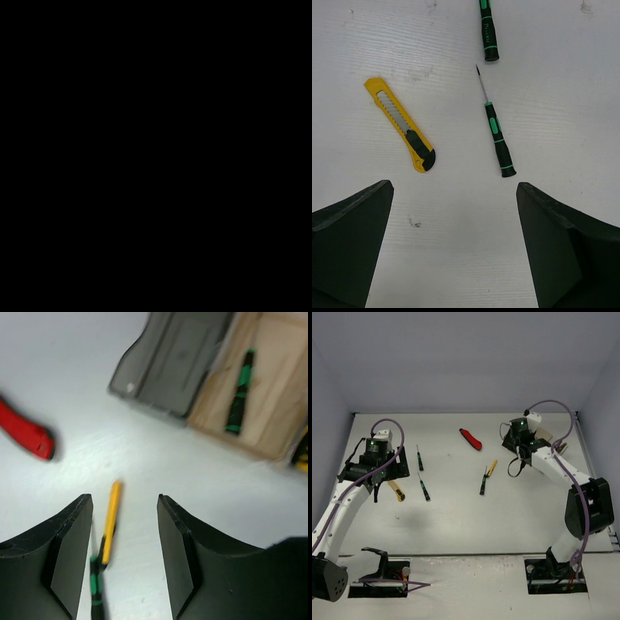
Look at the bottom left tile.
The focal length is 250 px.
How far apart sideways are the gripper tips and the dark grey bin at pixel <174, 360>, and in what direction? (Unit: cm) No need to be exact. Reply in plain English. To be in line with the dark grey bin at pixel <174, 360>, the fingertips should slide 6cm right.
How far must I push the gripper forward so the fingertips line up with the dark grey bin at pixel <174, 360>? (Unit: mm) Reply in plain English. The gripper's remaining advance to be level with the dark grey bin at pixel <174, 360> is 195mm.
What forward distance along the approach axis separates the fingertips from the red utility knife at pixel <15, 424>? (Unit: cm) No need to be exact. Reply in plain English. The forward distance from the fingertips along the gripper's axis to the red utility knife at pixel <15, 424> is 16cm.
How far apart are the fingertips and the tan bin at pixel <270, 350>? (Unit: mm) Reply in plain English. The tan bin at pixel <270, 350> lies roughly 234mm from the fingertips.
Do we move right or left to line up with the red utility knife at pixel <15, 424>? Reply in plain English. Relative to my fingers, the red utility knife at pixel <15, 424> is on my left.
